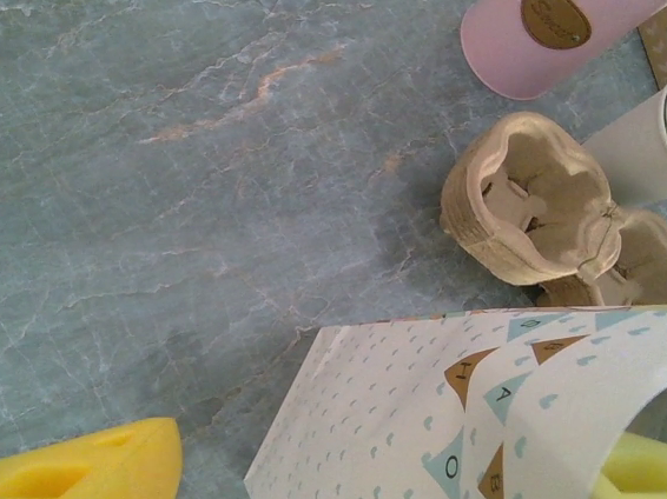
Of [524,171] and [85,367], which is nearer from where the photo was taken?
[85,367]

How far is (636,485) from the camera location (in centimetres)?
6.8

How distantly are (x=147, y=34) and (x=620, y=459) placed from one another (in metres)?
0.366

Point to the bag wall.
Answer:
[430,419]

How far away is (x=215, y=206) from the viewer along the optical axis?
1.050 ft

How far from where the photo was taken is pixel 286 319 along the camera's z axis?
0.319 metres

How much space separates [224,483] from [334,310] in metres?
0.132

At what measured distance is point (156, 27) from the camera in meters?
0.333

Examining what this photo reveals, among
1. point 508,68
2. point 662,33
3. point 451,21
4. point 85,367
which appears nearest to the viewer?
point 85,367

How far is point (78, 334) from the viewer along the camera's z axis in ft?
0.913

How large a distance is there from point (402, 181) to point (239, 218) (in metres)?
0.133

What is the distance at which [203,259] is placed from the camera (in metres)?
0.311

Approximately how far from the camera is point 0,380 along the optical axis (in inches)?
10.28

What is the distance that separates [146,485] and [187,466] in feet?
0.757

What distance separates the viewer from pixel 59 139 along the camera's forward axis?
11.71 inches

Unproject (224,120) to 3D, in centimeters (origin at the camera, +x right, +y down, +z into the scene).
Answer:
(-7.9, -9.3, 33.5)

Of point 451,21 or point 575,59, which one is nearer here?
point 575,59

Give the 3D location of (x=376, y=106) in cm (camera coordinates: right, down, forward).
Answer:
(3.5, -11.6, 37.8)
